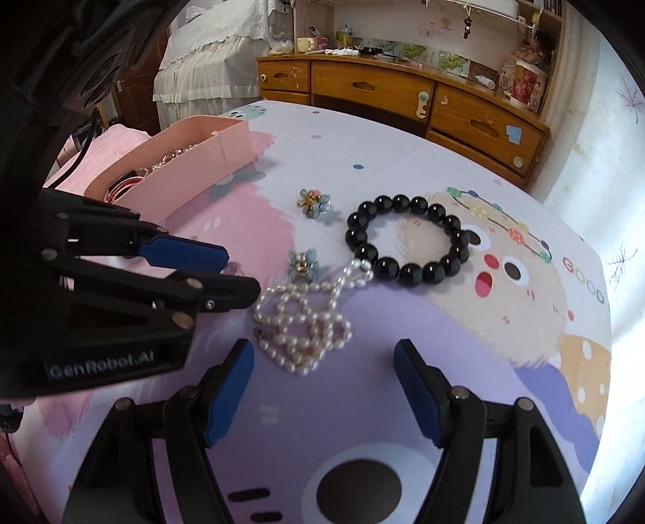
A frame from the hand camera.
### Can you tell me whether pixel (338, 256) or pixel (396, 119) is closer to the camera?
Comparing how far pixel (338, 256) and pixel (396, 119) are from the camera, the nearer is pixel (338, 256).

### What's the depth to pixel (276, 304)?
The z-distance from the camera to pixel (276, 304) is 14.1cm.

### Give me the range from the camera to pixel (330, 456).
In this image, the depth of pixel (330, 456) is roughly 9.4cm.

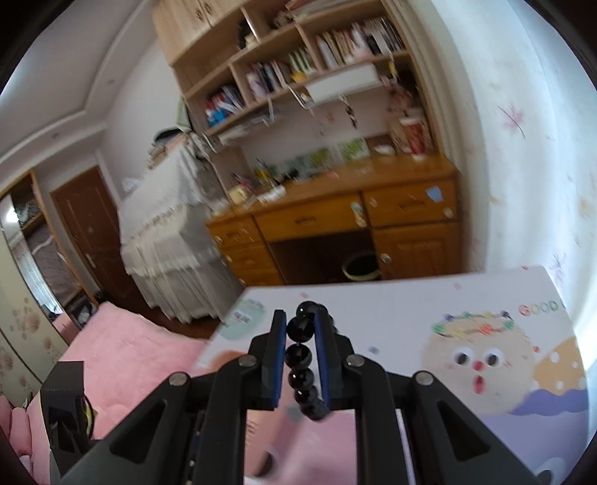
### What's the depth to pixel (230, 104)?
The z-distance from the camera to pixel (230, 104) is 105.2cm.

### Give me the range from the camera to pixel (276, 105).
In this image, the depth of pixel (276, 105) is roughly 94.6cm.

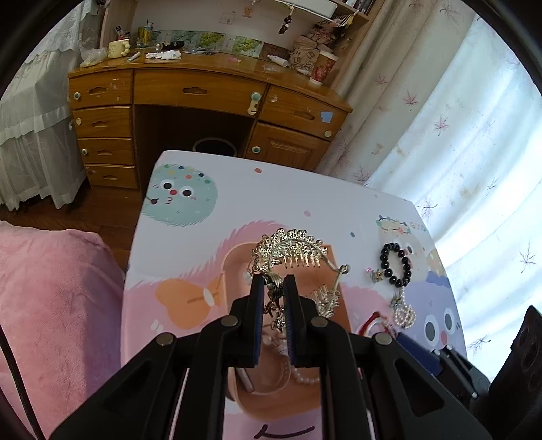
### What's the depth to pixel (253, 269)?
The z-distance from the camera to pixel (253, 269) is 12.9cm.

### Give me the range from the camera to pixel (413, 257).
In this image, the depth of pixel (413, 257) is roughly 37.7cm.

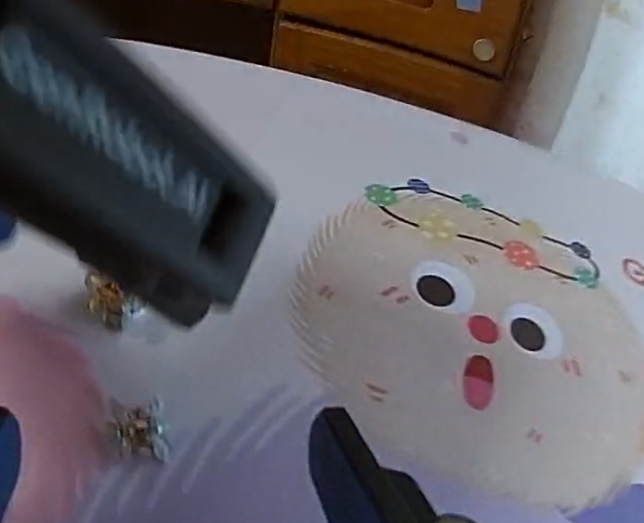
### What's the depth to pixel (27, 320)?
The z-distance from the camera to pixel (27, 320) is 18.6cm.

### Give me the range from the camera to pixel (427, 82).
In this image, the depth of pixel (427, 82) is roughly 77.2cm.

